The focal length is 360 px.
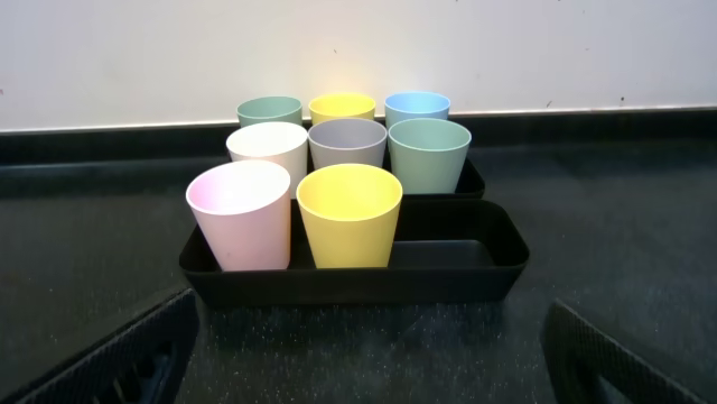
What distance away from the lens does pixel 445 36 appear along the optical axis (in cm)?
43.1

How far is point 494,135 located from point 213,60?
38.3 cm

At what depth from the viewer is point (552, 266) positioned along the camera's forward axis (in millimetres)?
320

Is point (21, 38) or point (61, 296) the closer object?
point (61, 296)

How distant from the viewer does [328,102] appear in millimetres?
425

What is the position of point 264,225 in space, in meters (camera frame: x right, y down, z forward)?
(-0.061, 0.016, 0.259)

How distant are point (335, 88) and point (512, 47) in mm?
223

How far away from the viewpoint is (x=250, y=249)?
0.26m

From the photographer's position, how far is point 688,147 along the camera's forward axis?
0.51 meters

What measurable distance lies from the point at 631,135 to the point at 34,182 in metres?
0.82

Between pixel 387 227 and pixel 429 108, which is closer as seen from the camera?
pixel 387 227

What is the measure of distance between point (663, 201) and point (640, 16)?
8.83 inches

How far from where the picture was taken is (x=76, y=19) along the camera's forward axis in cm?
42.5

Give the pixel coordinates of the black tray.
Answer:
(510, 264)

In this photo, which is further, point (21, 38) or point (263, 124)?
point (21, 38)

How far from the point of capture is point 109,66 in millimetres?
454

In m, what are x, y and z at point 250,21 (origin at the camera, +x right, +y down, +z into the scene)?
(-0.119, -0.214, 0.428)

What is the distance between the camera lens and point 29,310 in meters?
0.29
